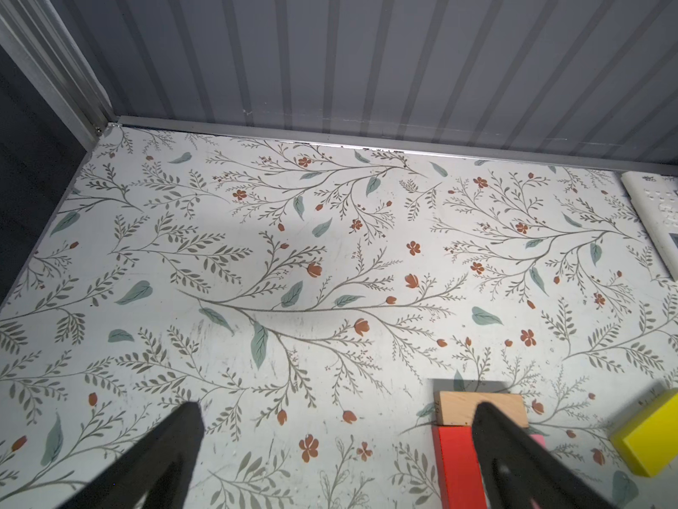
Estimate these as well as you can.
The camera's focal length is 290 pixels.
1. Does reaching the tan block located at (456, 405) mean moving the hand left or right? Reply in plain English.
For alignment with the tan block located at (456, 405), the direction of travel is right.
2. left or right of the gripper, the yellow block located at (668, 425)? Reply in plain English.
The yellow block located at (668, 425) is positioned to the gripper's right.
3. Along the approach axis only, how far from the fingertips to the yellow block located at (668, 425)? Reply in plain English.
For the fingertips to be even with the yellow block located at (668, 425), the arm must advance 9.8 cm.
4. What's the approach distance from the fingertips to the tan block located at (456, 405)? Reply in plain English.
The approach-axis offset between the TCP and the tan block located at (456, 405) is 10.0 cm.
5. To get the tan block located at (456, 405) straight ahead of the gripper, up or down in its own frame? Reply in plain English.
For pointing at the tan block located at (456, 405), the required vertical shift in the tool frame is down.
